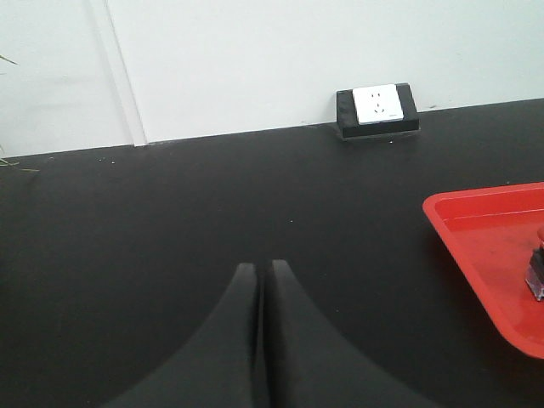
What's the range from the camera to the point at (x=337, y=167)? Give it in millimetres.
about 728 millimetres
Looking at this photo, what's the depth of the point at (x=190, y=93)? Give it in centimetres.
about 87.3 centimetres
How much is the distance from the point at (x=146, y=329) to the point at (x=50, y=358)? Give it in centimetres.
about 10.0 centimetres
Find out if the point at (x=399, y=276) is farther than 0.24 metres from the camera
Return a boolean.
true
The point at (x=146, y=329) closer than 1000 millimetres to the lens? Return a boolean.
true
